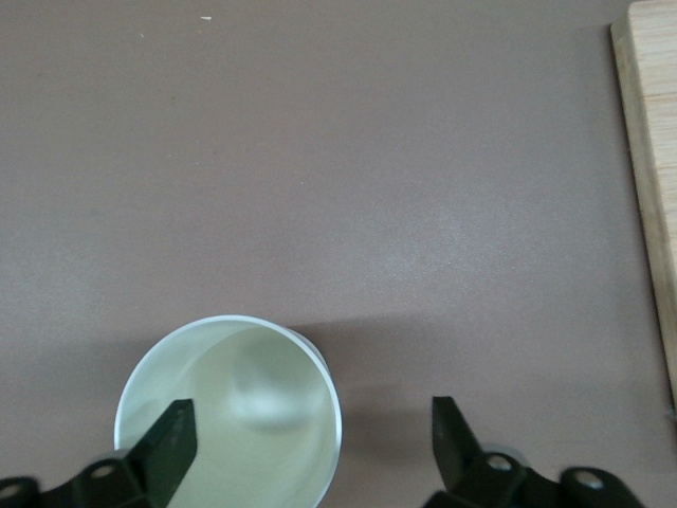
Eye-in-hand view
> Pixel (395, 461) closer than 30 centimeters to the lens?
yes
> what depth is pixel (260, 83) at
23.4 centimeters
> Need depth of pixel (236, 196) from the camera.
22.7 centimeters
> How far is pixel (574, 417) from me, looking through this camera?
20.6 centimeters
> What is the distance between the camera and pixel (148, 121)?
23.4 centimeters
> Depth of pixel (613, 69) from the viewer?
22.5 centimeters
